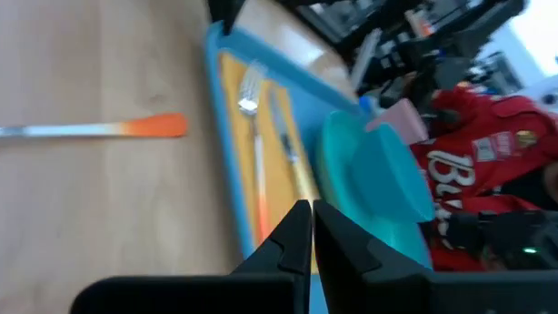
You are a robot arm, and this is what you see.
| far object point 10,10 vs point 376,216 | point 376,216 |
| sensor-to-point 553,292 distance (centimetres) | 4 |
| point 194,61 depth (from camera) (centimetres) | 30 |
| point 489,187 to point 194,61 dist (centimetres) | 67 |
| lens-to-point 120,129 distance (centimetres) | 20 |
| camera depth of point 489,187 (centimetres) | 64 |
| point 54,92 depth value (centimetres) | 18 |
